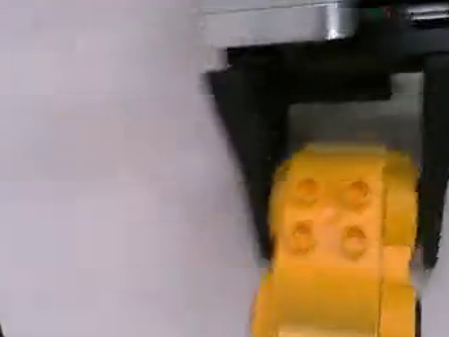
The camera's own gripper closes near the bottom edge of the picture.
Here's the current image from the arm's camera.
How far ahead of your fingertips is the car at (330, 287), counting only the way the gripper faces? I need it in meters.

about 0.066 meters

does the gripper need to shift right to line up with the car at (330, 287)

yep

